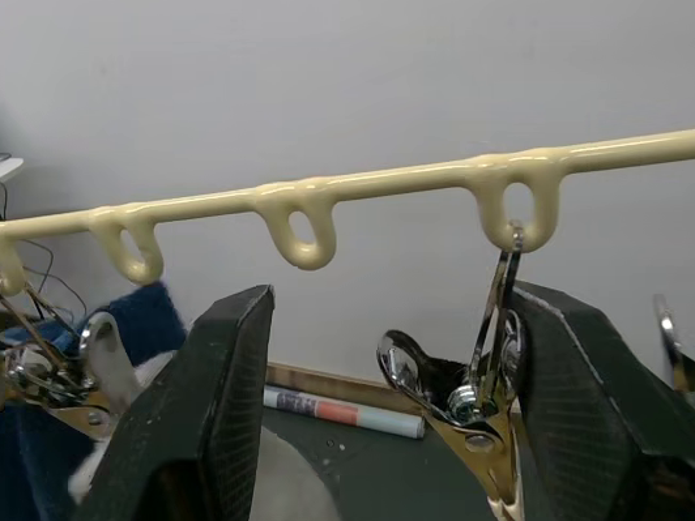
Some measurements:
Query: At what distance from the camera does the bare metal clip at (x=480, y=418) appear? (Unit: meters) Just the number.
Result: 0.096
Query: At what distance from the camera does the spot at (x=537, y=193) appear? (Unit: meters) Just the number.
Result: 0.091
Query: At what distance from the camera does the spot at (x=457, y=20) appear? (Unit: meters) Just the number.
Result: 0.690
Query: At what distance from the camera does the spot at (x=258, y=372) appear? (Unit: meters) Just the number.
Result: 0.088
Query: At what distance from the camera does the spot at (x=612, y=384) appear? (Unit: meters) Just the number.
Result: 0.067
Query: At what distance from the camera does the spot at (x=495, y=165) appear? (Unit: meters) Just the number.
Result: 0.088
